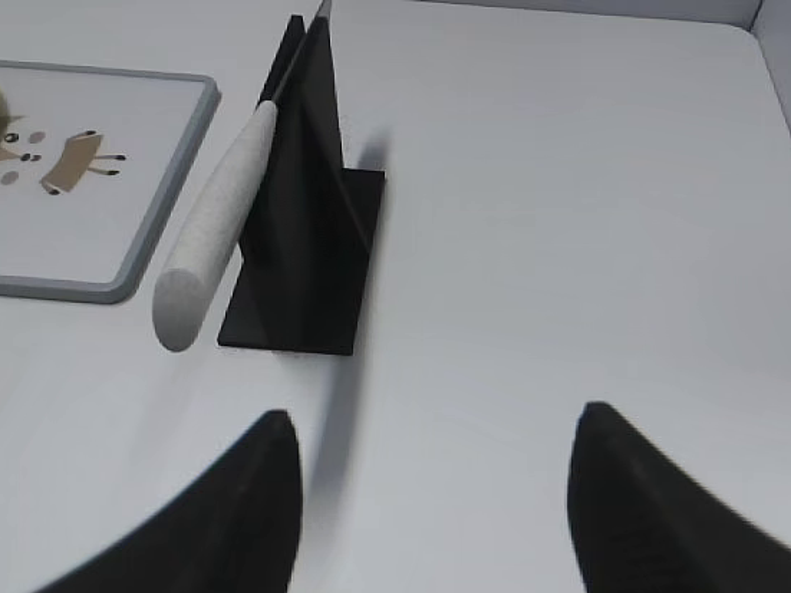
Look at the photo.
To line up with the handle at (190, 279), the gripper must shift left.
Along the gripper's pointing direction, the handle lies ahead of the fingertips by 13.9 centimetres.
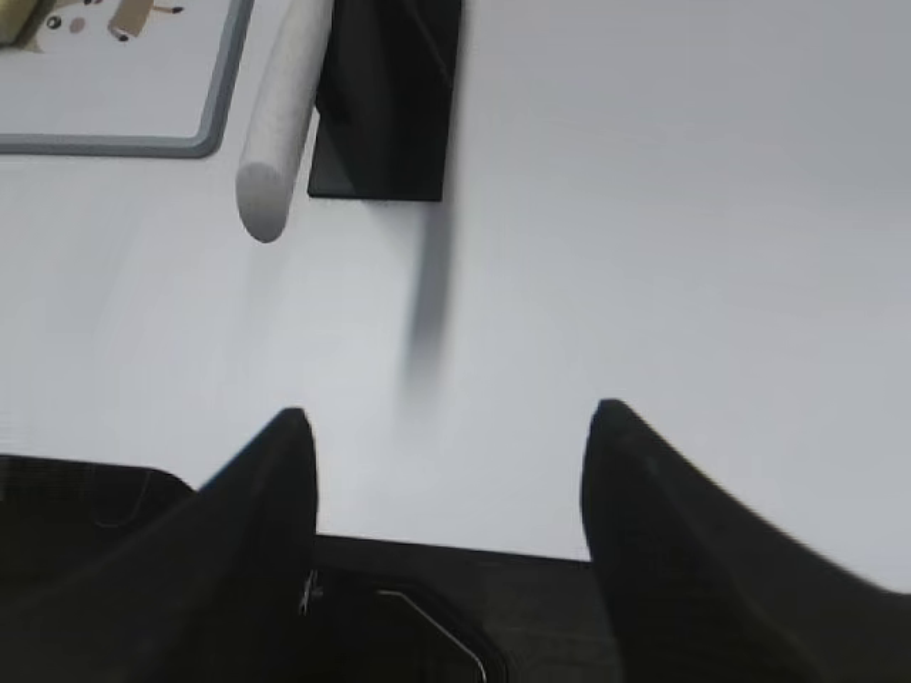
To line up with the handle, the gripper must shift left.
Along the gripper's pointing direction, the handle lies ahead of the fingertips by 15.1 centimetres.
